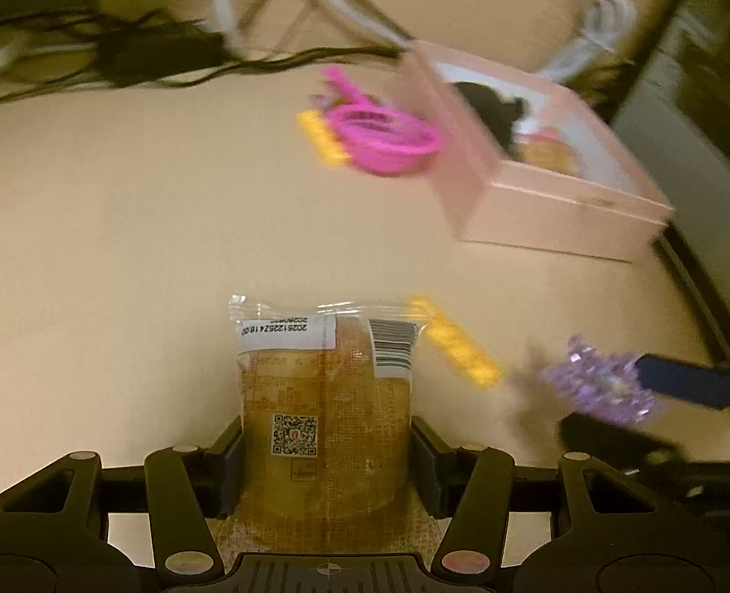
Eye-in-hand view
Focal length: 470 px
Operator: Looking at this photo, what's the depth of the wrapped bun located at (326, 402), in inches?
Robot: 5.2 in from the camera.
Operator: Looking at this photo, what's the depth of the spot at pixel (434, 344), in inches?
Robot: 9.5 in from the camera.
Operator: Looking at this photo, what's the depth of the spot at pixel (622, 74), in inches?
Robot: 17.8 in from the camera.
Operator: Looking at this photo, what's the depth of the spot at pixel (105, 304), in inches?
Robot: 7.8 in from the camera.
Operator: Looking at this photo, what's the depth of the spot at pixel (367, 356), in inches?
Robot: 5.6 in from the camera.
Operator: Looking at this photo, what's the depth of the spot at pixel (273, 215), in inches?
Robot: 10.6 in from the camera.
